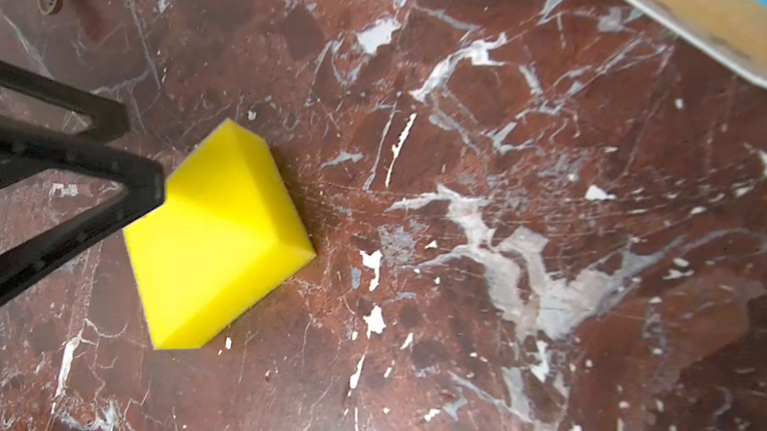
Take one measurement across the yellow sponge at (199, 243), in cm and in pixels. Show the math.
Physical size ≈ 8.8 cm
Edges: (139, 291), (281, 179)
Size in pixels = √((281 − 139)² + (291 − 179)²) = 181 px
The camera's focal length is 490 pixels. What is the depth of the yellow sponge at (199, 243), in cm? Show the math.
Depth = focal length × physical size ÷ size in pixels = 490 × 8.8 ÷ 181 = 23.8 cm
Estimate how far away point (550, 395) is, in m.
0.169
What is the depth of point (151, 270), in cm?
24.5
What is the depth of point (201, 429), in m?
0.251
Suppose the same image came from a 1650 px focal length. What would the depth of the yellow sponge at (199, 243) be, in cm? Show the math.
Depth = focal length × physical size ÷ size in pixels = 1650 × 8.8 ÷ 181 = 80.2 cm
